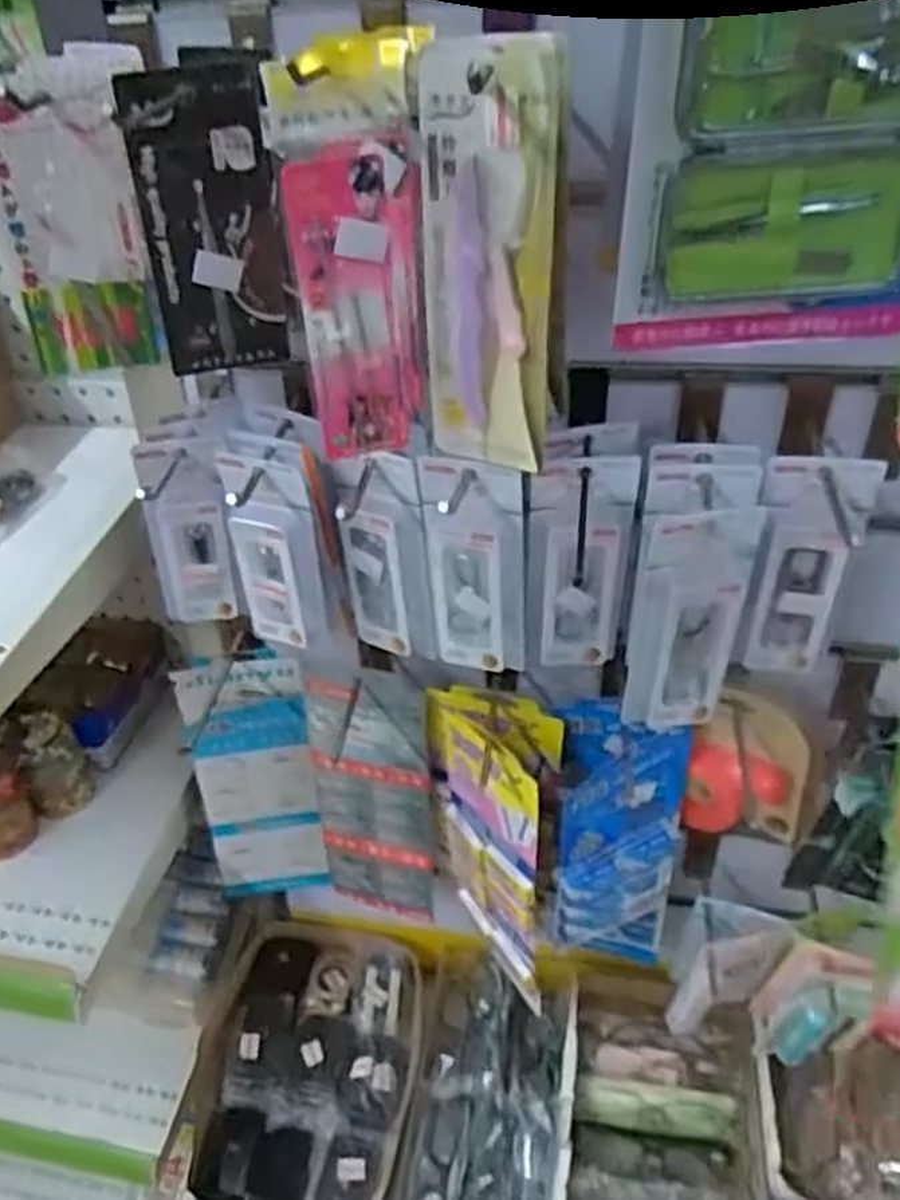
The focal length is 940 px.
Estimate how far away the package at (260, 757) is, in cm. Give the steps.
Edges: (232, 659), (286, 891)
True span ≈ 20.9 cm
Span in pixels = sqrt((286 - 232)^2 + (891 - 659)^2) = 238 px
Distance = focal length * true span / span in pixels = 940 * 20.9 / 238 = 82.5 cm
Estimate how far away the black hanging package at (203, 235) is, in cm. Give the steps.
Edges: (184, 61), (232, 369)
True span ≈ 15.1 cm
Span in pixels = sqrt((232 - 184)^2 + (369 - 61)^2) = 312 px
Distance = focal length * true span / span in pixels = 940 * 15.1 / 312 = 45.5 cm
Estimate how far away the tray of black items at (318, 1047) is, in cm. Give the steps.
Edges: (300, 928), (300, 1199)
True span ≈ 26.6 cm
Span in pixels = 1199 - 928 = 271 px
Distance = focal length * true span / span in pixels = 940 * 26.6 / 271 = 92.3 cm
